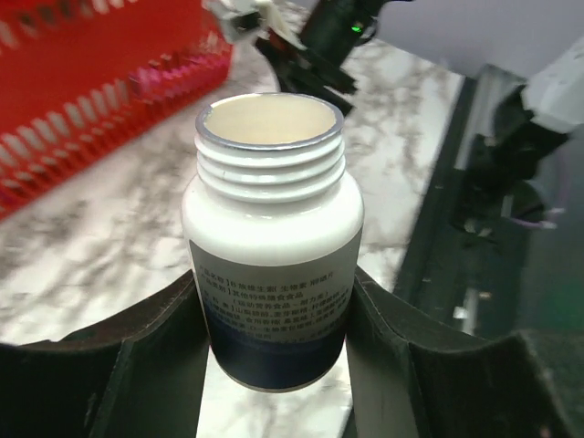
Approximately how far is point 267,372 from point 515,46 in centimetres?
77.3

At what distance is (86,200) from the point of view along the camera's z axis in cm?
43.1

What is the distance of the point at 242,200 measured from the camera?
0.082 m

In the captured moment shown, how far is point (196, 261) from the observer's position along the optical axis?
9.7cm

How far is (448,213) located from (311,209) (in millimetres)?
472

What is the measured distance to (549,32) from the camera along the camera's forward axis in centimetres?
61.0

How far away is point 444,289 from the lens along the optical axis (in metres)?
0.448

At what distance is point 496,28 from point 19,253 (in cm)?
80.9

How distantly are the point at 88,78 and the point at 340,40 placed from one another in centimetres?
25.2

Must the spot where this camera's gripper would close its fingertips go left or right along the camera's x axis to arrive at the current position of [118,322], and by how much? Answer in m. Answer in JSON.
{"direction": "left", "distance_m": 0.035}

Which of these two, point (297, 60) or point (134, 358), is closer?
point (134, 358)

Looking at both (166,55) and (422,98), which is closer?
(166,55)

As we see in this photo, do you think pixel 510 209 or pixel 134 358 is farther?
pixel 510 209

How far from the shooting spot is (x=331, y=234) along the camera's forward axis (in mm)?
88

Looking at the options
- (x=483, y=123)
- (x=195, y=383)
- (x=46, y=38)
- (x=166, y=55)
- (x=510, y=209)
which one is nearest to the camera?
(x=195, y=383)

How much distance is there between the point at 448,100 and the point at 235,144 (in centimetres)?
65.6

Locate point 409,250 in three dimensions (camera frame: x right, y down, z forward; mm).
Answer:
(151, 36, 469)

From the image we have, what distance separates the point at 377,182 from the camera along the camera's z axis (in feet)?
1.685

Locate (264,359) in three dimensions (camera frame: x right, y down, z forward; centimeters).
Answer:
(-0.9, 4.0, 10.5)

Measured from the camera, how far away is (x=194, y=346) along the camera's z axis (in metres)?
0.112

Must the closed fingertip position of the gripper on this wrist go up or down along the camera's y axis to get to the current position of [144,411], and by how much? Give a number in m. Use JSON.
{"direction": "down", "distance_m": 0.022}

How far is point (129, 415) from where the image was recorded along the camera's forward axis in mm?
70

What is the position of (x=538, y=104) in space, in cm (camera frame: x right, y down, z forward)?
(27.2, -13.2, 39.4)

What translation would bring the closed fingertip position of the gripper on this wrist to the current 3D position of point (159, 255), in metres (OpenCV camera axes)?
(-0.150, 0.018, 0.263)

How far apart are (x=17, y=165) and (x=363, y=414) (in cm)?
41.6

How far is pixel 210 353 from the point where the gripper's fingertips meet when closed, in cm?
26.2

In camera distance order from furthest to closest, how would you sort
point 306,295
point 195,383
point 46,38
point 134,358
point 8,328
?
point 8,328 → point 46,38 → point 195,383 → point 306,295 → point 134,358
